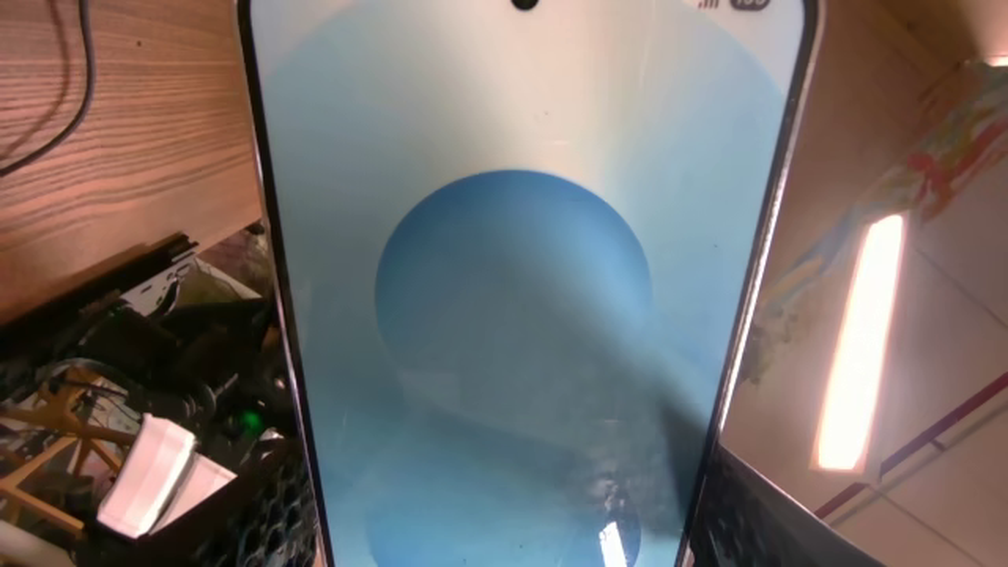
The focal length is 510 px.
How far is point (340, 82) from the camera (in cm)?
6.5
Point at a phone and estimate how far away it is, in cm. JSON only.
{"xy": [523, 148], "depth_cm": 6.8}
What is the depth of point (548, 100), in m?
0.066
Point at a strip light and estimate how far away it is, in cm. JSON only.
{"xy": [859, 356], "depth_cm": 166.4}
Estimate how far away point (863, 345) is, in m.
1.675
